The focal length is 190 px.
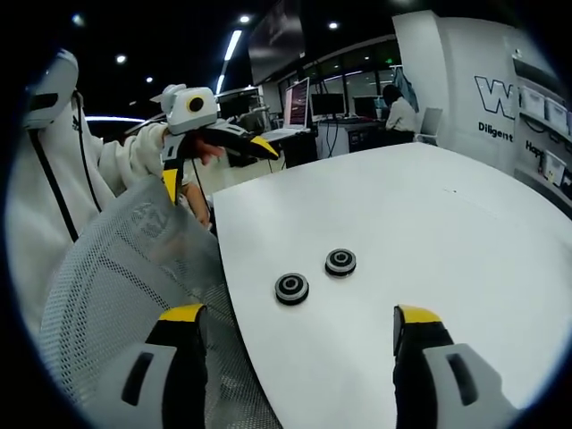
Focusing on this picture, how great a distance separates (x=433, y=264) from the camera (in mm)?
224

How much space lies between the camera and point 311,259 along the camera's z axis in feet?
0.943

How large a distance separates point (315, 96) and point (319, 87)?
1713 mm

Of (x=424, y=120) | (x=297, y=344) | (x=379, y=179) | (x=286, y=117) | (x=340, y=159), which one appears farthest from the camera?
(x=424, y=120)

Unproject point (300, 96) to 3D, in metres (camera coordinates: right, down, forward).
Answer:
(0.033, -0.543, 0.706)

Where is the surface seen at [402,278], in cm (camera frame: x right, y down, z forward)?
(15.1, 8.1, 22.1)

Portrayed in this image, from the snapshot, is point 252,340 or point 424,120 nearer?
point 252,340

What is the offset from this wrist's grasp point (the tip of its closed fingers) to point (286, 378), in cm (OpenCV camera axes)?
(-1.1, 10.0, 1.7)

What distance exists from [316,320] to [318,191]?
0.346 meters

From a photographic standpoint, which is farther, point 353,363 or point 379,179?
point 379,179

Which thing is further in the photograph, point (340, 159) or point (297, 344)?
point (340, 159)

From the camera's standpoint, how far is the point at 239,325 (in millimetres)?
204

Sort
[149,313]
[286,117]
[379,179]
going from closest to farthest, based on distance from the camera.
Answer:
[149,313] < [379,179] < [286,117]

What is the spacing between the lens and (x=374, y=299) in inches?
8.11

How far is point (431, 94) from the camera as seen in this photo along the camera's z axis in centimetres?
137.1

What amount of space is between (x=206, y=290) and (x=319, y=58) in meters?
4.408

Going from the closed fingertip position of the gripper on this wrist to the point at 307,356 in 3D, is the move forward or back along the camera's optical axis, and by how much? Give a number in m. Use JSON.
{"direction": "forward", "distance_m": 0.037}

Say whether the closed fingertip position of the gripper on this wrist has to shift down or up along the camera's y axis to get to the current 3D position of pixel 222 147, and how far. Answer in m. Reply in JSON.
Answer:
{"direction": "up", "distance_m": 0.177}

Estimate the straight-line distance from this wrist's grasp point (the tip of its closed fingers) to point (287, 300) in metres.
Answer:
0.101

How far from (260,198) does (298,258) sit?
259 mm

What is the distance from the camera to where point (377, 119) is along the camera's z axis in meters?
1.938

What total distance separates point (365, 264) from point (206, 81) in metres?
4.601

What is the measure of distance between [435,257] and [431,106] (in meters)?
2.258

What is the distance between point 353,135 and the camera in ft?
6.070

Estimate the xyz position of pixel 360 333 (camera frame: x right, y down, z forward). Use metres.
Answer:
(0.075, 0.127, 0.173)

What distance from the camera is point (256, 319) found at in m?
0.210

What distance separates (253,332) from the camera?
0.194 metres
